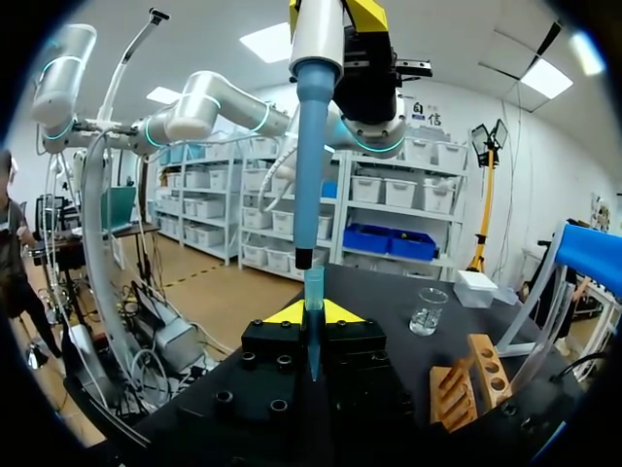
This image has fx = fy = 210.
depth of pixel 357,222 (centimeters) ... 238.1
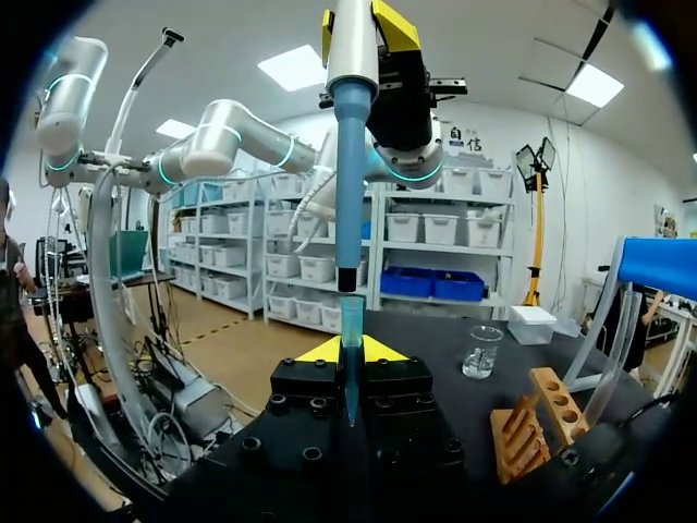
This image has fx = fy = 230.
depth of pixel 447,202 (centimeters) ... 198.8
